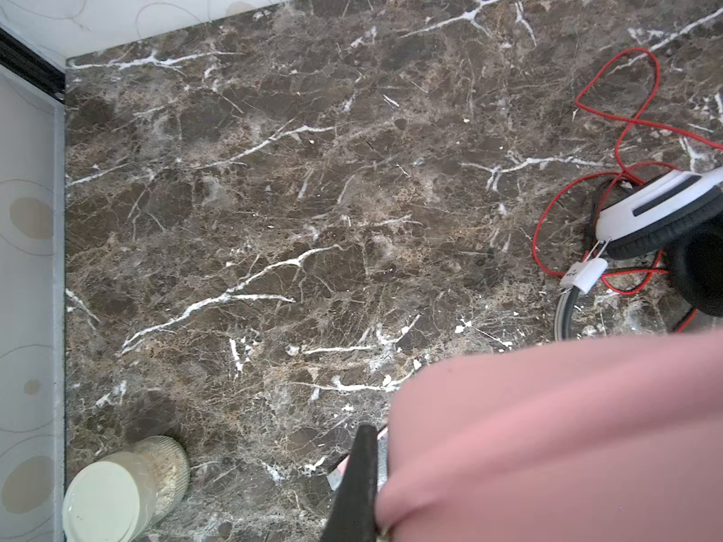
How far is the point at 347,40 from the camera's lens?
43.4 centimetres

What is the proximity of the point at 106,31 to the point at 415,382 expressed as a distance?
2.164 ft

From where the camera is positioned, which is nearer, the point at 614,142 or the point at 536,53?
the point at 614,142

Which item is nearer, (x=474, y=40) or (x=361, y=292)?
(x=361, y=292)

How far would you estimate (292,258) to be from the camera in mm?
396

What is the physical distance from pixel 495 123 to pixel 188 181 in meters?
0.417

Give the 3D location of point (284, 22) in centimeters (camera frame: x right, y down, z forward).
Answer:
(-11.0, -34.0, 45.5)

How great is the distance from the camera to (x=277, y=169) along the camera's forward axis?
0.419 metres

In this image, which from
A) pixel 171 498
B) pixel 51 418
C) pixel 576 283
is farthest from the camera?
pixel 51 418

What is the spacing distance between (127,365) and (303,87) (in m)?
0.412

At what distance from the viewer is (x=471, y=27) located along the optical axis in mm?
409

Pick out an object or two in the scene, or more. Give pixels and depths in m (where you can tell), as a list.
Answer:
- white-and-black headphones [706, 244]: 0.274 m
- lidded jar [119, 488]: 0.306 m
- blurred pink mass [613, 422]

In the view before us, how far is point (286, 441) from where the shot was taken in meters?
0.361

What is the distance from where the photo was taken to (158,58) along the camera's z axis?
1.570ft

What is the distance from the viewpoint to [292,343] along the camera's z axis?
1.241ft

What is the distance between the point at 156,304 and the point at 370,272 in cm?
28.0

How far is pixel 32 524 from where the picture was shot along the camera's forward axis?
0.412 metres

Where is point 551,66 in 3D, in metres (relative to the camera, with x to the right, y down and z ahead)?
(0.252, -0.252, 0.382)
